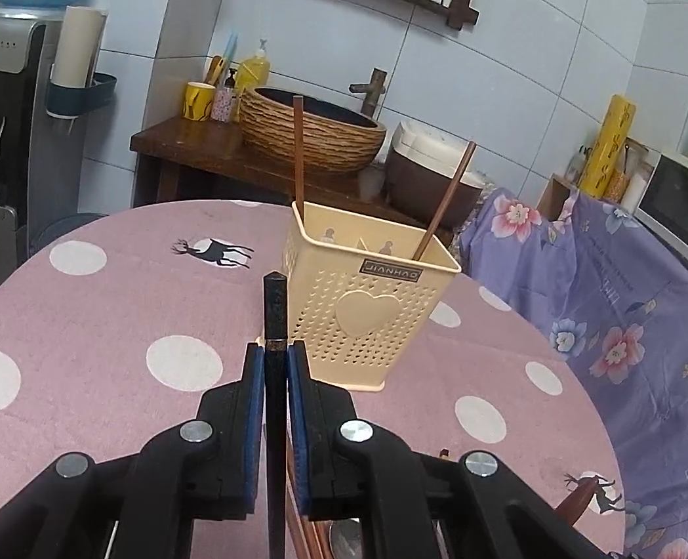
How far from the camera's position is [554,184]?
133.4 cm

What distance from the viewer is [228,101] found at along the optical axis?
1.063m

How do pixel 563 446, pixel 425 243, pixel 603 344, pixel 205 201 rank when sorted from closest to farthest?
pixel 425 243 → pixel 563 446 → pixel 205 201 → pixel 603 344

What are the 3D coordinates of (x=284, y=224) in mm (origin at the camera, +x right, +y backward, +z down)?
(-98, -654, -91)

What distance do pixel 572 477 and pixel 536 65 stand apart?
128.8cm

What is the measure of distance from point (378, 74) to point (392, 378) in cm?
97.3

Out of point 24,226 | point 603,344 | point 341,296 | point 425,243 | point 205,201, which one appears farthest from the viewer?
point 603,344

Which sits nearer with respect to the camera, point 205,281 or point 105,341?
point 105,341

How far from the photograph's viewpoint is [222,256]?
51.0 cm

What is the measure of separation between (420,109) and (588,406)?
3.418 ft

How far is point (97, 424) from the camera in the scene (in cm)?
25.3

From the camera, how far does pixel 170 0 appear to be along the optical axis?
2.298ft

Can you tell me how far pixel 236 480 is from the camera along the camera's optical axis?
68 millimetres

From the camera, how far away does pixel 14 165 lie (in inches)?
23.86

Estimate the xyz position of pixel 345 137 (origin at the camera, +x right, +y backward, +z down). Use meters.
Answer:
(0.011, -0.874, -0.320)

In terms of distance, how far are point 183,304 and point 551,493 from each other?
1.503 feet

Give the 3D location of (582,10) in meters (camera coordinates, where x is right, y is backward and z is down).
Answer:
(0.919, -1.019, -0.920)

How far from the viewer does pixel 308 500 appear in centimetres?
7.0

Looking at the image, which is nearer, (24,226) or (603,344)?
(24,226)

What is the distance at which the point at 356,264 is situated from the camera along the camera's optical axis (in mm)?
304

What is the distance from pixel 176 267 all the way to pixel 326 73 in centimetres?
96.7

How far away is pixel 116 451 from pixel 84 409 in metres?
0.046

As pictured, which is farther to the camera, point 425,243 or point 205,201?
point 205,201
